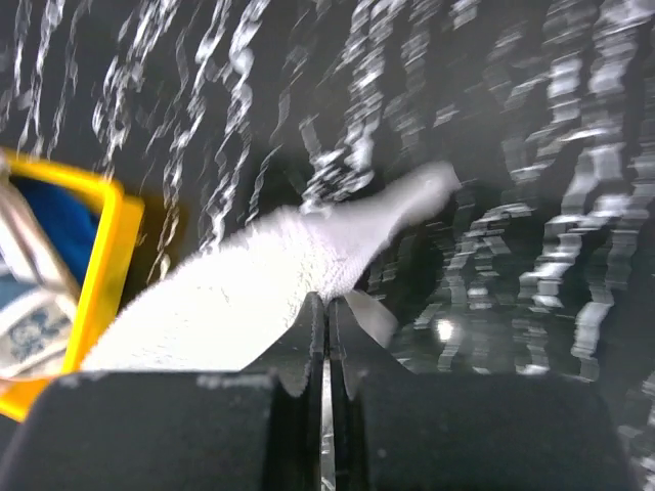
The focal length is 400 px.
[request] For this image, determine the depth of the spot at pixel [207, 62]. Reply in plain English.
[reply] The spot at pixel [207, 62] has a depth from the camera of 42.9 cm.
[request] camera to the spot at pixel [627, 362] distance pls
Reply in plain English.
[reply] The camera's distance to the spot at pixel [627, 362] comes out to 32.8 cm.
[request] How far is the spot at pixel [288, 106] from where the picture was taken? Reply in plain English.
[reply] Relative to the camera, the spot at pixel [288, 106] sits at a depth of 40.6 cm.
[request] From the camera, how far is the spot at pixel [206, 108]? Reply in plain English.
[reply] The camera sees the spot at pixel [206, 108] at a depth of 42.7 cm.
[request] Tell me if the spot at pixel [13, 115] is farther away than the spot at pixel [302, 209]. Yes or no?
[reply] yes
